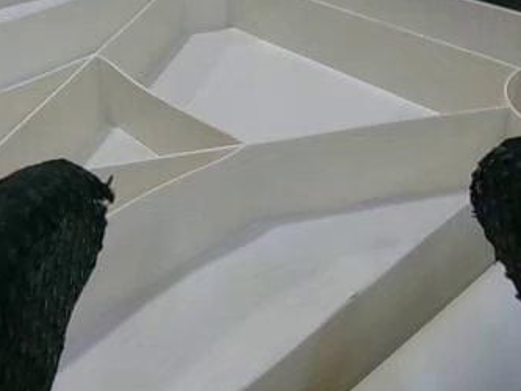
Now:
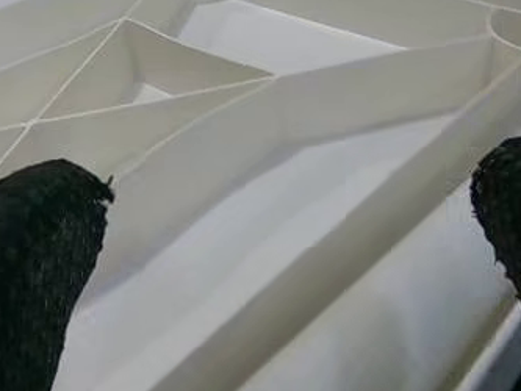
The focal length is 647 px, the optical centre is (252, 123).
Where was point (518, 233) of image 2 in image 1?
on the gripper
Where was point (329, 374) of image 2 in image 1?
out of view
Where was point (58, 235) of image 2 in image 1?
on the gripper
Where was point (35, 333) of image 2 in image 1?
on the gripper
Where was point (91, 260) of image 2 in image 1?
on the gripper
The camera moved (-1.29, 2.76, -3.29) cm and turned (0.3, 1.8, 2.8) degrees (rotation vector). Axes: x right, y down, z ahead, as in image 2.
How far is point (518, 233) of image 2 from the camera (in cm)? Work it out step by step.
In image 1: it moves with the camera, so can't triangulate
Estimated depth: about 9.1 cm
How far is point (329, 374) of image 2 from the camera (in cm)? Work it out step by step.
In image 1: out of view, so can't triangulate
Estimated depth: about 14.8 cm
